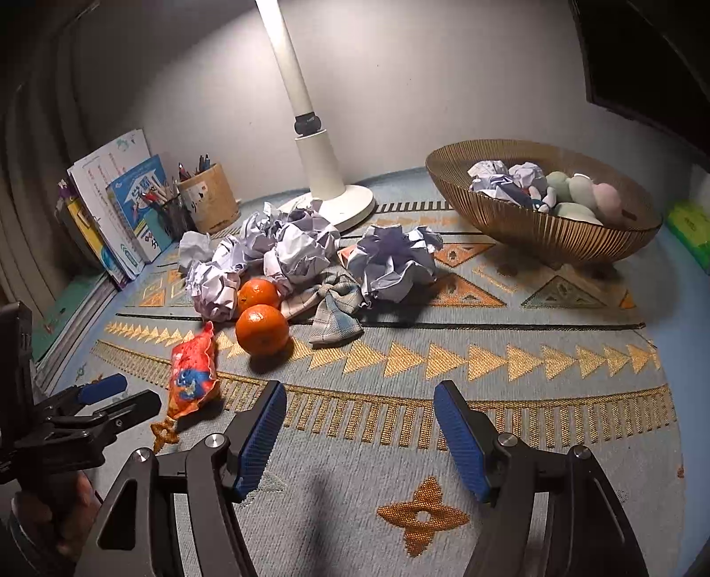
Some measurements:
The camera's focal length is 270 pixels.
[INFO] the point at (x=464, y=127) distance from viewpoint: 12 inches
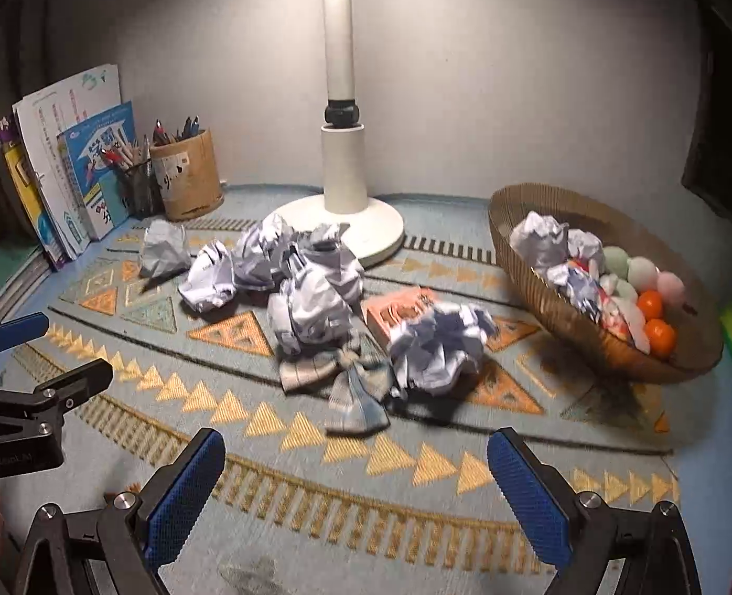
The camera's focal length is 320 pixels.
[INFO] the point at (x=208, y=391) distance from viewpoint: 8 inches
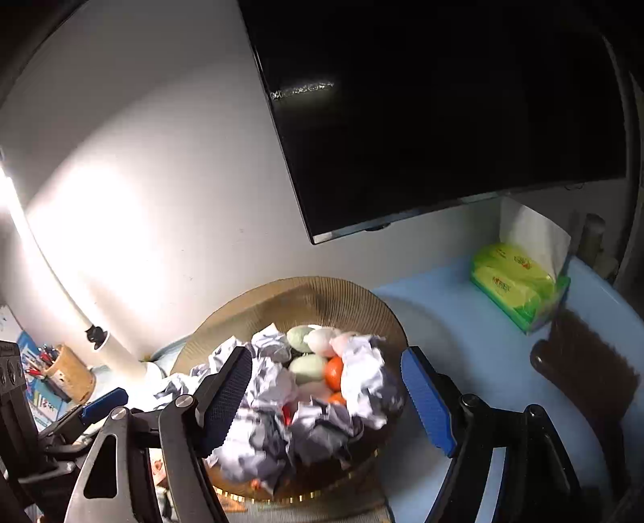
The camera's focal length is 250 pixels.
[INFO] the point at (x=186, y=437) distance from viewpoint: 2 inches
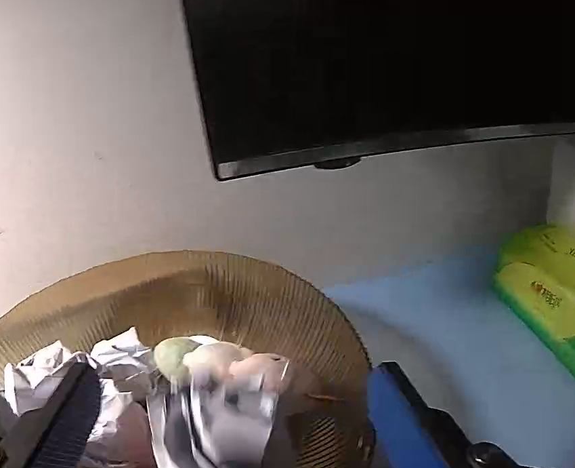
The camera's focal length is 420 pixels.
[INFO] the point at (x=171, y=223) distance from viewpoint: 12 inches
